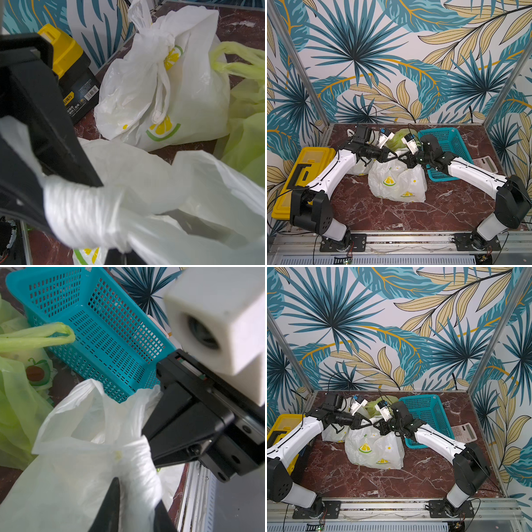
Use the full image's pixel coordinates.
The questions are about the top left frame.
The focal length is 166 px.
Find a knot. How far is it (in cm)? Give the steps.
Position in the image: (160, 57)
Opposite edges: (150, 61), (159, 29)
Span in the image = √((159 − 150)² + (61 − 29)²) = 33 px
Physical span ≈ 5.3 cm
Depth = focal length × physical span ÷ span in the image = 166 × 5.3 ÷ 33 = 26.7 cm
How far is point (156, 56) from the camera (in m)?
0.273
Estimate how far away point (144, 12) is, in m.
0.310
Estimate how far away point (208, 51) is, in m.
0.207
